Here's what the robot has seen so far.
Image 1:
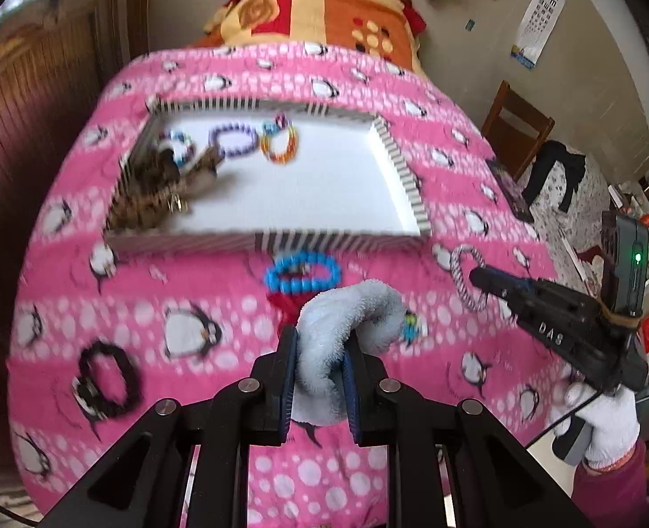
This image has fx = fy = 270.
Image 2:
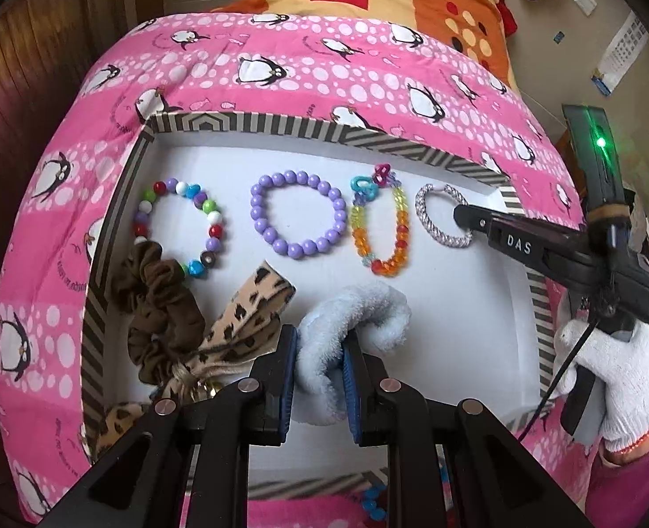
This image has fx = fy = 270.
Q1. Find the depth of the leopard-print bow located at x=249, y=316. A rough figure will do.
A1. 12cm

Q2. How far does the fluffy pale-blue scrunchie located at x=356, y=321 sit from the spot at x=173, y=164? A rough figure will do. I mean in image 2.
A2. 17cm

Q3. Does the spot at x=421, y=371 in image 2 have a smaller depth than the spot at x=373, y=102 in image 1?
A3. Yes

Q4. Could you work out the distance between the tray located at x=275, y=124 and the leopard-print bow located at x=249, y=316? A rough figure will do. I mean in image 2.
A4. 13cm

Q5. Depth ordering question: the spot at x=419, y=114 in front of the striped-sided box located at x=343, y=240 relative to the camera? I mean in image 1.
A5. No

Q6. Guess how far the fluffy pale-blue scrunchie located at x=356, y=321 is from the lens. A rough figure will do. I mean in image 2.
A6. 11cm

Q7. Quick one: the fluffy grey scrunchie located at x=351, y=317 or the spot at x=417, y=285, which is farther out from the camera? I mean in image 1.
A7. The spot at x=417, y=285

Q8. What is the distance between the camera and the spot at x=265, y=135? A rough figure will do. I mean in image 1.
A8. 33cm

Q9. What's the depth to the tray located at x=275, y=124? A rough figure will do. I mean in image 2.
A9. 17cm

